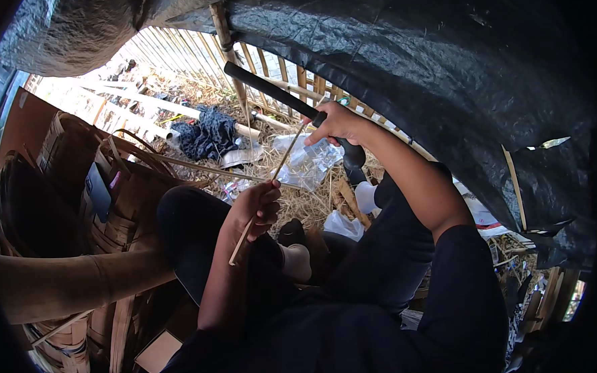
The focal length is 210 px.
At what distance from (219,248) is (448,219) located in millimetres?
402

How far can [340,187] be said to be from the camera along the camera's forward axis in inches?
37.87

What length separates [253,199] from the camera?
1.132ft

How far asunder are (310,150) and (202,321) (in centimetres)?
99.3

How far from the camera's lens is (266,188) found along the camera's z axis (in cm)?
37.7

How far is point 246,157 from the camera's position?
128.5 cm

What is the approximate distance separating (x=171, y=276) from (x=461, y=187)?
126.4 cm

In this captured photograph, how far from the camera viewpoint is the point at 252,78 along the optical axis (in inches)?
17.02

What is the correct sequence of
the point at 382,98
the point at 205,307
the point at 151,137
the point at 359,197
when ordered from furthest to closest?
1. the point at 151,137
2. the point at 359,197
3. the point at 382,98
4. the point at 205,307

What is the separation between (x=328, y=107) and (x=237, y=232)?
0.29 m

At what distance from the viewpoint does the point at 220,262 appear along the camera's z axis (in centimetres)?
32.6

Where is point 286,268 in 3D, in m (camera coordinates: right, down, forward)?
(-0.032, 0.236, 0.562)

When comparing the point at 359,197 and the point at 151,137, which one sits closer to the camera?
the point at 359,197

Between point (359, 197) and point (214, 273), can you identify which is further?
point (359, 197)

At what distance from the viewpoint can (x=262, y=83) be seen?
43.2 cm

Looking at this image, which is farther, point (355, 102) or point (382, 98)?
point (355, 102)

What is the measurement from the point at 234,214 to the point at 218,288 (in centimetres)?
14.5

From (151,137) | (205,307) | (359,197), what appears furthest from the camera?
(151,137)

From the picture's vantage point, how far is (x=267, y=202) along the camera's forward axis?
36.0 cm

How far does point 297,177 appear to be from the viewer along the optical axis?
1.15m

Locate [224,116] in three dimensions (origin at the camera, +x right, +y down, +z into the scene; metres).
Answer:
(-0.475, -0.448, 1.215)

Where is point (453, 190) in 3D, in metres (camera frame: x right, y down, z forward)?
(0.272, 0.011, 0.285)

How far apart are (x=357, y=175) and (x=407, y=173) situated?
536 millimetres
